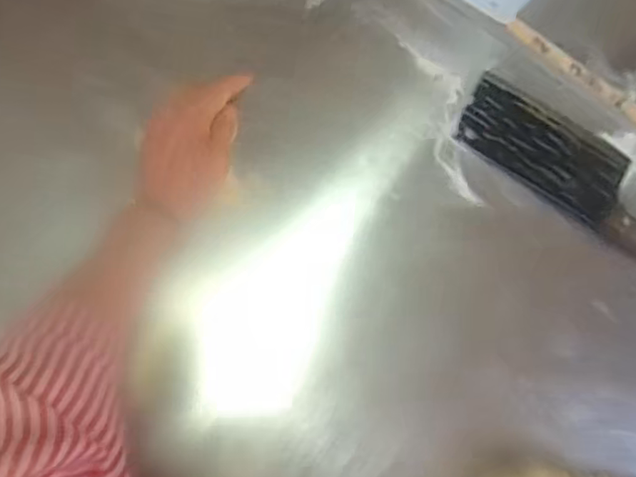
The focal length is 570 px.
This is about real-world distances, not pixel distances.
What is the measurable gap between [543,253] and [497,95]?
6.38 inches

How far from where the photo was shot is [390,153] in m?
0.573

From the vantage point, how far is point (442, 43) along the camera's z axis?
0.583m

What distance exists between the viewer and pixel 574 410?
548 mm

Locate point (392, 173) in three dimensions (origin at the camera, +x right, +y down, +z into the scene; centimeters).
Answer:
(7.0, -6.0, 57.3)

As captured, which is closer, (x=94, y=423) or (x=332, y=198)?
(x=94, y=423)

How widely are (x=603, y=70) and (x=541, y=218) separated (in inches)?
7.39

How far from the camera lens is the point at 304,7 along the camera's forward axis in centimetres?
55.8

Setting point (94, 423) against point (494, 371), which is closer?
point (94, 423)

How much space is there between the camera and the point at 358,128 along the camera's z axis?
1.901 ft

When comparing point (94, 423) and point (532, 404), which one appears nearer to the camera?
point (94, 423)

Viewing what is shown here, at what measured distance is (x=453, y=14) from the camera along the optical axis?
0.582 metres

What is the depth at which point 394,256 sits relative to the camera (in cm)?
56.5

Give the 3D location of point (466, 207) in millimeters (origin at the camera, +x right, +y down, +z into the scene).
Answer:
(139, -26, 559)

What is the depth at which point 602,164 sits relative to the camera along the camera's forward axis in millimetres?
587

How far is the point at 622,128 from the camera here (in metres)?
0.613

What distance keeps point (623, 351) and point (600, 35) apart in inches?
14.79

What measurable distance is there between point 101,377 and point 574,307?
442 millimetres

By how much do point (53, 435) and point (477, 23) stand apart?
0.517m

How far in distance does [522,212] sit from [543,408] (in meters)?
0.187

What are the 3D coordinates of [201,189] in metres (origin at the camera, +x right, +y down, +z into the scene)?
(-0.089, -0.035, 0.433)
